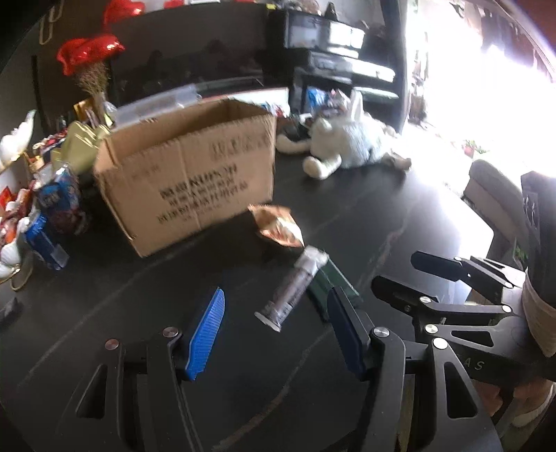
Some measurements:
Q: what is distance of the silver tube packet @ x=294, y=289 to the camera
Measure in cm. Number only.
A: 22.7
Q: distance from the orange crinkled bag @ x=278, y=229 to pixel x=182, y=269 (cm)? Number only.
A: 13.7
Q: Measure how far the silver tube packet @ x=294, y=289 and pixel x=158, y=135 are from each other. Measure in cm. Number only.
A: 31.6
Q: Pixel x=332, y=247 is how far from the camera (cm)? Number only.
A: 29.4
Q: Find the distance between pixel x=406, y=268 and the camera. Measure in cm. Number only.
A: 27.1
